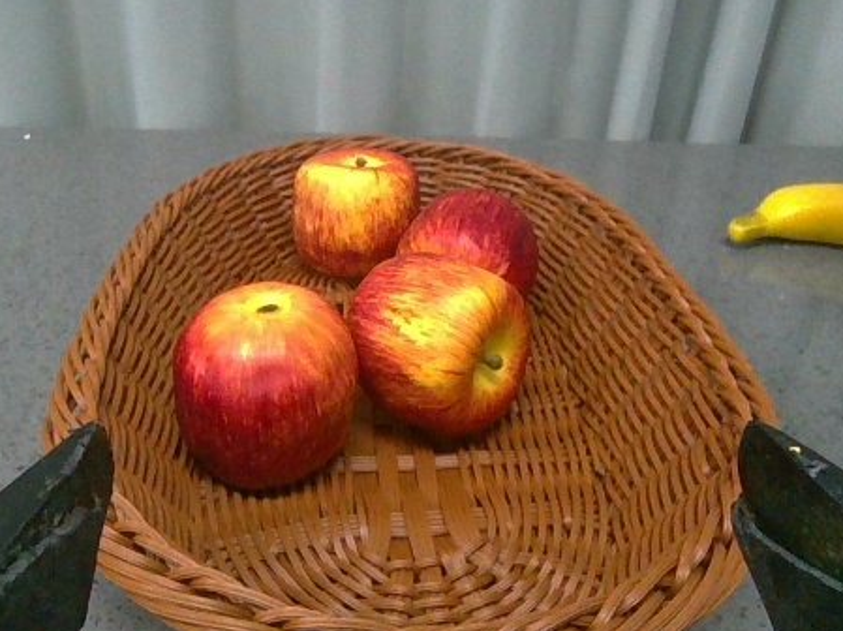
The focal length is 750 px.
Q: You're looking through the wrist camera. How would you move to aim straight at the apple basket seen at x=419, y=569?
(A) right 1.6 cm, up 13.9 cm
(B) right 1.6 cm, down 13.9 cm
A: B
Q: How far is the apple basket seen at x=419, y=569 beyond where the jaws currently end, along the gripper axis?
(A) 4.1 cm
(B) 19.6 cm
(C) 8.9 cm
A: C
